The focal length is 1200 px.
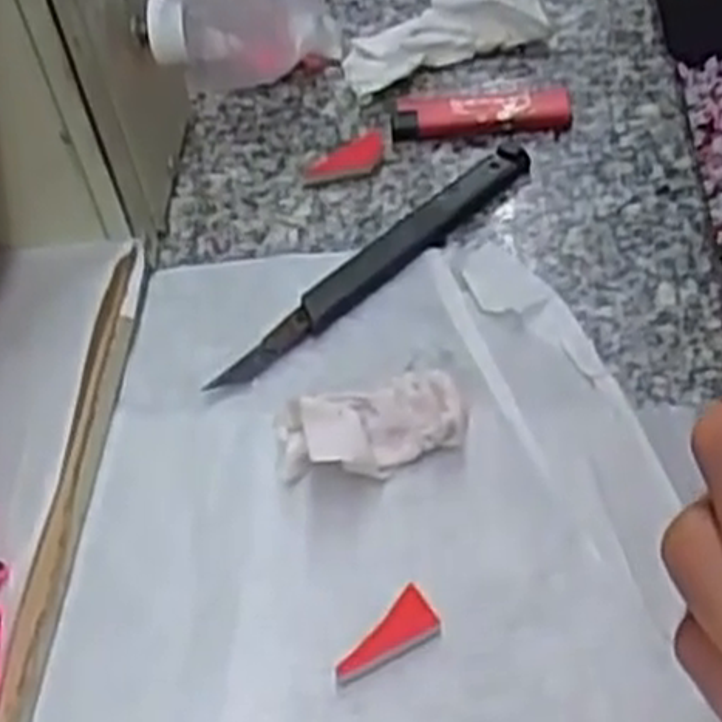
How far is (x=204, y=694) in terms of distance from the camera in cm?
34.1

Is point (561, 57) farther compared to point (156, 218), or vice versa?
point (561, 57)

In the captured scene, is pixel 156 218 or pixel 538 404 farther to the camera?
pixel 156 218

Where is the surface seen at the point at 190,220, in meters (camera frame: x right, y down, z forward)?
(-0.069, -0.058, 0.501)

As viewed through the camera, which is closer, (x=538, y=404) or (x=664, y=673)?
(x=664, y=673)

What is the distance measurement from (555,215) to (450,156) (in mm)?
60

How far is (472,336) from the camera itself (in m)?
0.437

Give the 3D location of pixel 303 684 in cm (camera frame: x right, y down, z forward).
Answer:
(-1.6, 9.2, 34.1)

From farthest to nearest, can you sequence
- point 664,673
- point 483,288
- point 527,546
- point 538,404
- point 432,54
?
point 432,54 > point 483,288 > point 538,404 > point 527,546 > point 664,673

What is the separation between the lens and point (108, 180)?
1.464ft

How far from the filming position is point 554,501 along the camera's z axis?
1.247 feet

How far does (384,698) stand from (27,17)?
0.795ft

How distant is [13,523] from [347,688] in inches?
4.54

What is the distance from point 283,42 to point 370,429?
0.741ft

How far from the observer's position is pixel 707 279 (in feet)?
1.486

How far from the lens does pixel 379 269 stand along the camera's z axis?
0.460m

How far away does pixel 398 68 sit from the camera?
55.7cm

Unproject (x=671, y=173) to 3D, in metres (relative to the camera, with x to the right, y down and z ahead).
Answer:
(0.131, -0.079, 0.499)

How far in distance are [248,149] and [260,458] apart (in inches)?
7.25

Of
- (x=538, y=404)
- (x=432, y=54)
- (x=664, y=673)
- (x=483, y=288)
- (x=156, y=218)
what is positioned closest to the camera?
(x=664, y=673)

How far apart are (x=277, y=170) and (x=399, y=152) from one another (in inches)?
2.10

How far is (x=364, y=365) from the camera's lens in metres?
0.437

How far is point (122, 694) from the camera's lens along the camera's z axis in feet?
1.135
